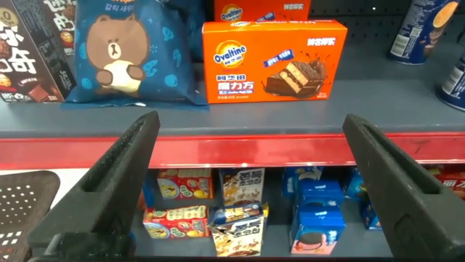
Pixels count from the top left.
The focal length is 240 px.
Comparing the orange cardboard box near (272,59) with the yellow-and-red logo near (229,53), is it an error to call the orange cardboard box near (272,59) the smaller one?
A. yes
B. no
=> A
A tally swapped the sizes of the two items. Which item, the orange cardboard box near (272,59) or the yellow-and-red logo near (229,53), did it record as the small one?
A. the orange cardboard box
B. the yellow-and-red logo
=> A
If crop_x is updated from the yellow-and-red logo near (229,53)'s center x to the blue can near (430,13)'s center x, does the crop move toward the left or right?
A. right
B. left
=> A
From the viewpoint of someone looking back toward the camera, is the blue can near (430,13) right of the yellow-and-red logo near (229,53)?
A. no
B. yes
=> A
